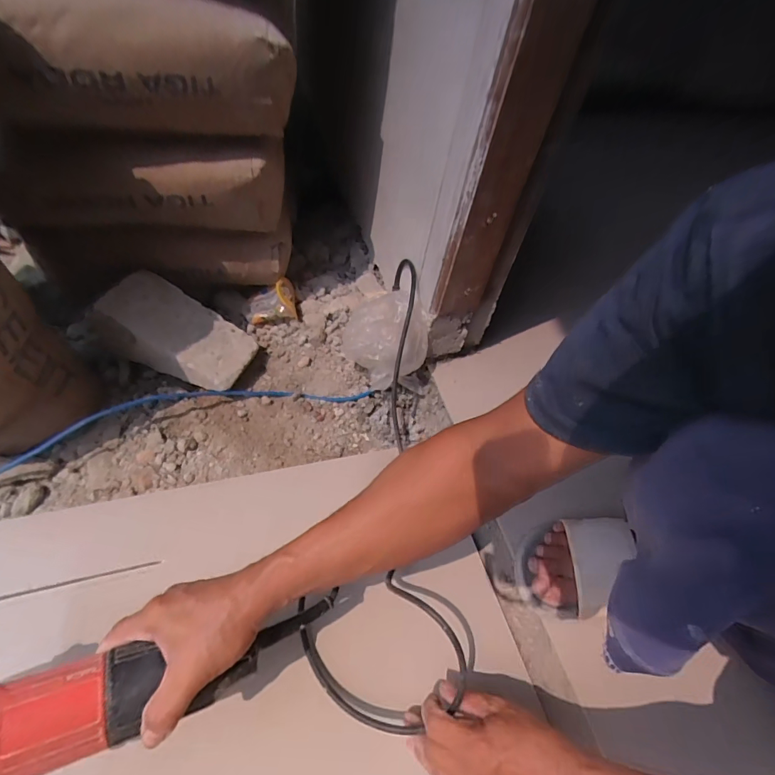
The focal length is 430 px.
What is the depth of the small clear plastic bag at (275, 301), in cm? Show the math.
Opposite edges: (246, 316), (298, 316)
True span ≈ 8.6 cm
Span in the image = 298 − 246 = 52 px
Depth = focal length × true span / span in the image = 430 × 8.6 / 52 = 71.1 cm
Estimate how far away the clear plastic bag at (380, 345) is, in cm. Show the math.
Opposite edges: (346, 358), (425, 315)
True span ≈ 13.2 cm
Span in the image = √((425 − 346)² + (358 − 315)²) = 90 px
Depth = focal length × true span / span in the image = 430 × 13.2 / 90 = 63.1 cm
